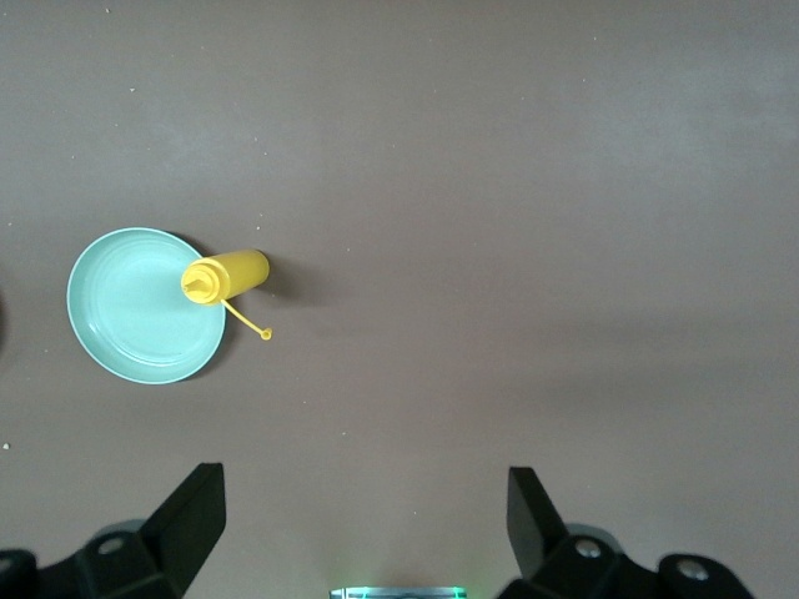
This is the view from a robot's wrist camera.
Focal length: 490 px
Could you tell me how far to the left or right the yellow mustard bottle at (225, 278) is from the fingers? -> left by 156 millimetres
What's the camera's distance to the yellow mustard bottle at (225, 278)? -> 461 millimetres
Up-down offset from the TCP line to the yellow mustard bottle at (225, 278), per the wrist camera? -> up by 47 millimetres
